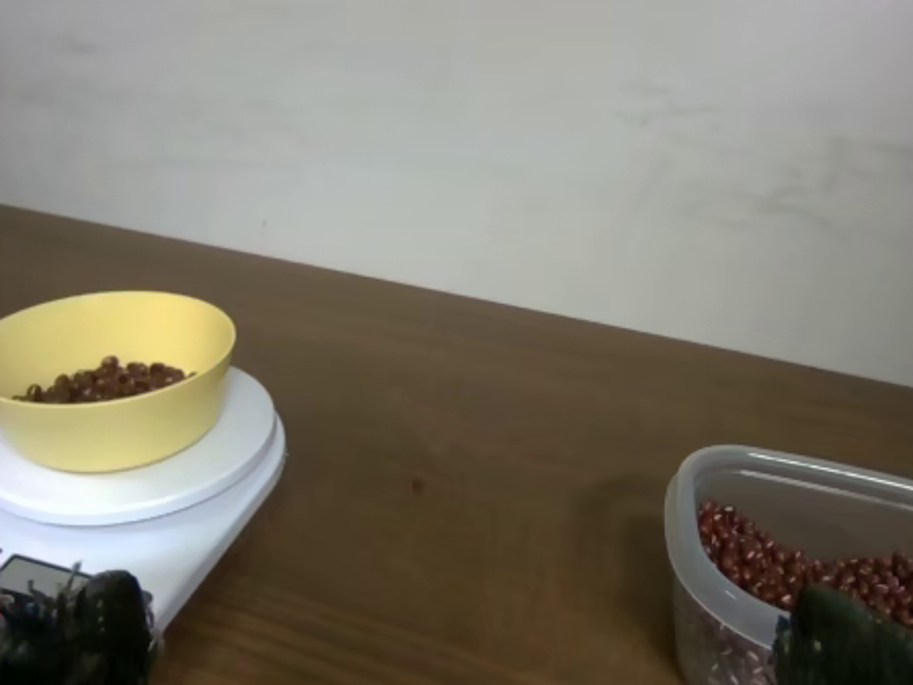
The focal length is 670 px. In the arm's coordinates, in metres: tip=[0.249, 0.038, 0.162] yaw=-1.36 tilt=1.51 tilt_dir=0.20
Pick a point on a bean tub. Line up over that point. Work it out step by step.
Bean tub: pixel (725, 614)
Going straight down, the gripper lands: below the picture
Gap right in the picture ≈ 0.103 m
Gap up in the picture ≈ 0.102 m
Picture right, in the arm's axes = (cos(yaw), sin(yaw)) = (cos(-1.36), sin(-1.36)) = (0.209, -0.978)
Picture up, in the arm's axes = (-sin(yaw), cos(yaw)) = (0.978, 0.209)
Move = gap right × picture right + gap up × picture up = 0.103 × (0.209, -0.978) + 0.102 × (0.978, 0.209) = (0.121, -0.079) m
New position = tip + move = (0.249, 0.038) + (0.121, -0.079) = (0.370, -0.041) m
Distance to move = √(0.121² + (-0.079)²) = 0.145 m
Already lined up (within 0.02 m)? 0.145 ≥ 0.02, so no
